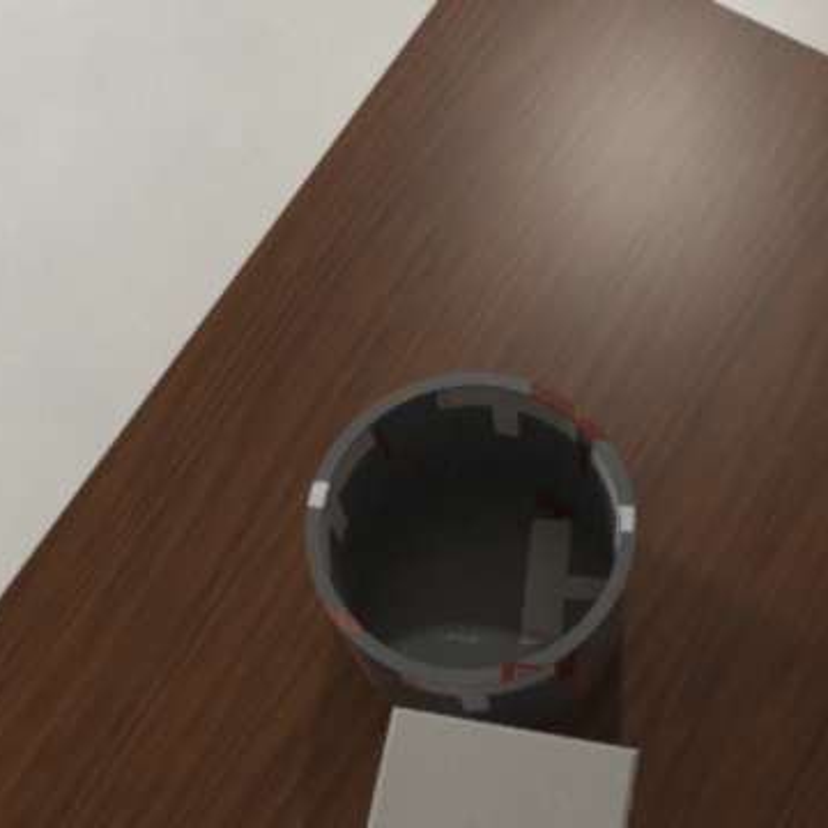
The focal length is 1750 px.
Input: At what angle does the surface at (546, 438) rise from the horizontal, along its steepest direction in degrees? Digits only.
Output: 88
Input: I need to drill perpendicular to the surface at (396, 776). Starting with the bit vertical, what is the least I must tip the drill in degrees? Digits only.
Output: 1
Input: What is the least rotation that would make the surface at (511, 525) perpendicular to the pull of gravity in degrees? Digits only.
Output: 0
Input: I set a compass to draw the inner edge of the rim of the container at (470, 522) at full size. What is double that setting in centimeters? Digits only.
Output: 5.3
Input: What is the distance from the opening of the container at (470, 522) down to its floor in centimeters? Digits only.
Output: 4.4
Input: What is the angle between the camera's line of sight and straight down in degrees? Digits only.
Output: 23
